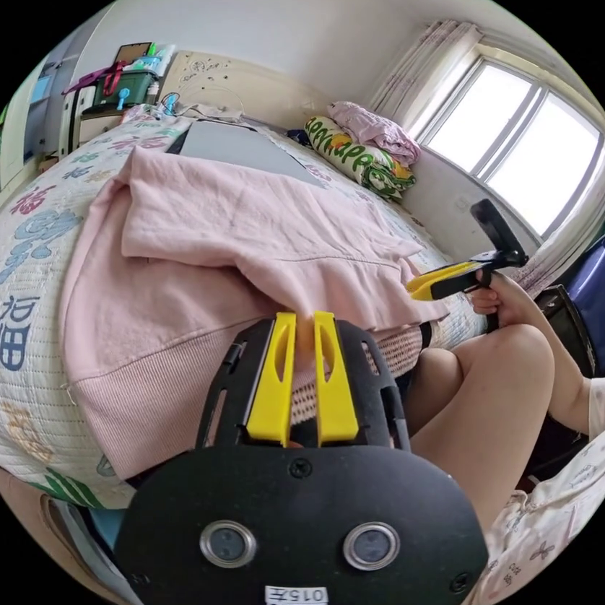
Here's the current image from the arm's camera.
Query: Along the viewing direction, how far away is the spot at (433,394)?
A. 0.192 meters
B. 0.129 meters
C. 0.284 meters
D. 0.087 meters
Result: C
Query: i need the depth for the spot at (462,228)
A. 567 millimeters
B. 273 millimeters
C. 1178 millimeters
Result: C
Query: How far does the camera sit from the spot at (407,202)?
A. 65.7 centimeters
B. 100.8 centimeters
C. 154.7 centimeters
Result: C
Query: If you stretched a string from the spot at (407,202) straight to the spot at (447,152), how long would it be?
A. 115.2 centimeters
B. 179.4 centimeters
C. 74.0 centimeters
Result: C
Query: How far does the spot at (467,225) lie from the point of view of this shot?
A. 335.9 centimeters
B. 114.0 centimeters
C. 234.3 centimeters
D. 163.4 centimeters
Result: B
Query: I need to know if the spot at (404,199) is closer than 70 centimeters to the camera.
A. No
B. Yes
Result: A
